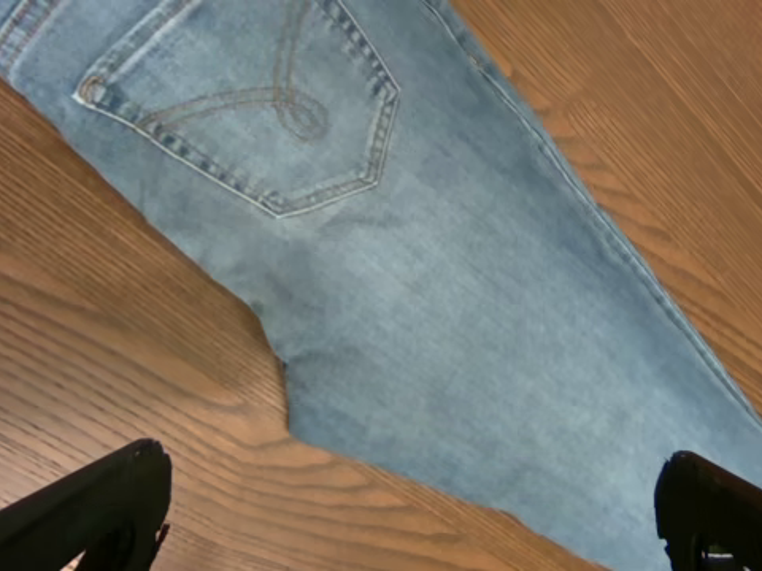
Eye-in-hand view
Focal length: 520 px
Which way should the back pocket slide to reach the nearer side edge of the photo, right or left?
left

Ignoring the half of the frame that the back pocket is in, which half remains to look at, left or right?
right

